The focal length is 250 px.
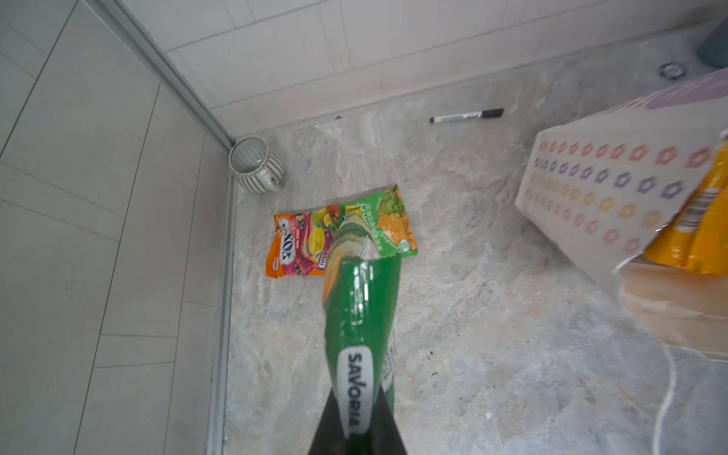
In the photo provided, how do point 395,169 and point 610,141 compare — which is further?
point 395,169

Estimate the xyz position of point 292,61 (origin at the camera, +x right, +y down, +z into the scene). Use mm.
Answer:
(-123, -349, 526)

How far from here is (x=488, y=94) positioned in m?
0.54

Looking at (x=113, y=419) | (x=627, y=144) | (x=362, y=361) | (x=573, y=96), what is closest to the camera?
(x=362, y=361)

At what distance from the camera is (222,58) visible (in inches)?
19.91

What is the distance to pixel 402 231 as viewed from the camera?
0.45 m

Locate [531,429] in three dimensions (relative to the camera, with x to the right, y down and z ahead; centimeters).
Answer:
(24.7, 23.9, 34.7)

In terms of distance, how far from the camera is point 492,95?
1.776 ft

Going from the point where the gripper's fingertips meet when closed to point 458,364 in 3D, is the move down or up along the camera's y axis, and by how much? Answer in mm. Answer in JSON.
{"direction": "down", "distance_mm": 124}

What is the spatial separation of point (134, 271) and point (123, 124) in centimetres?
20.8

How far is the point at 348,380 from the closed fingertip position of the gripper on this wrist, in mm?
37

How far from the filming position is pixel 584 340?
1.215ft

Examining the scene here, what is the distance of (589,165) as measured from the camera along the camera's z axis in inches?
11.05

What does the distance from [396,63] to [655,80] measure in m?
0.50

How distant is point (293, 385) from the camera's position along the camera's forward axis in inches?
16.46

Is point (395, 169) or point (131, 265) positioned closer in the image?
point (131, 265)

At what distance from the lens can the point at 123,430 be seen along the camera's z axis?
32.8cm

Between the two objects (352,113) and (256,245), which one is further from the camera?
(352,113)

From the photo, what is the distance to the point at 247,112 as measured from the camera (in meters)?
0.62

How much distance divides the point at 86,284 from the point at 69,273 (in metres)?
0.02

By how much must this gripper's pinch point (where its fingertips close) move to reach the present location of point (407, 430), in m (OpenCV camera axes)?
(0.082, 0.206, 0.276)

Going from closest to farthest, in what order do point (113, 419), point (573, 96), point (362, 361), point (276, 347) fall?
point (362, 361) < point (113, 419) < point (276, 347) < point (573, 96)

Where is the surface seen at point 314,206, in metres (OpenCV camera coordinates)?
(-0.077, -0.066, 0.522)

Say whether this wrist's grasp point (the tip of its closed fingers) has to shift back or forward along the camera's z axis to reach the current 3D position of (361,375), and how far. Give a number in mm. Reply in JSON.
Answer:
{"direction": "back", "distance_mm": 31}

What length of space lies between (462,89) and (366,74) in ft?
0.70

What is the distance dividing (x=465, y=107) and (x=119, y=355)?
0.71 metres

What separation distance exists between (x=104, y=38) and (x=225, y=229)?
326 mm
